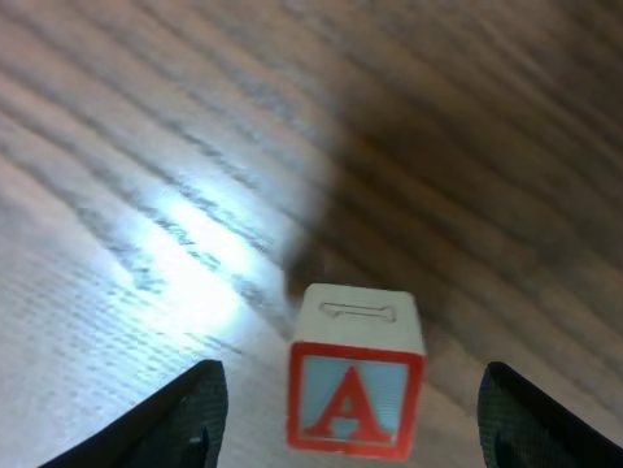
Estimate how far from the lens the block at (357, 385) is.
approximately 9 cm
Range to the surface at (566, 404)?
approximately 12 cm
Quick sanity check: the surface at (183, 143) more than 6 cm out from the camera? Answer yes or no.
yes
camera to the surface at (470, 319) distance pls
approximately 12 cm
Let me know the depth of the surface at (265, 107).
approximately 11 cm
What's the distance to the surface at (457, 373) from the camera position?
approximately 12 cm
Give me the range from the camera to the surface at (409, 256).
approximately 11 cm
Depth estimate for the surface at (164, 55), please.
approximately 11 cm
